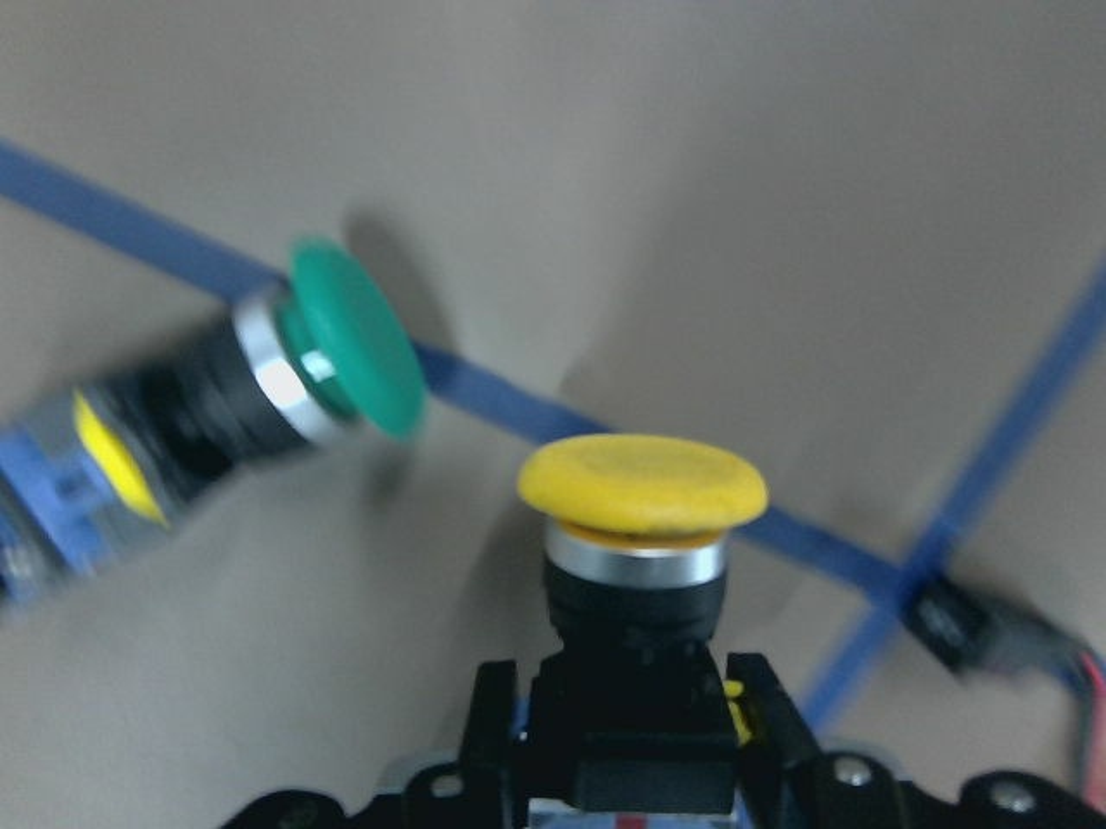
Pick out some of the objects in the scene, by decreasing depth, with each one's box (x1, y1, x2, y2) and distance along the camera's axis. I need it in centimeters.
1. black connector: [902, 577, 1080, 675], 19.2 cm
2. green push button switch: [276, 238, 425, 437], 14.3 cm

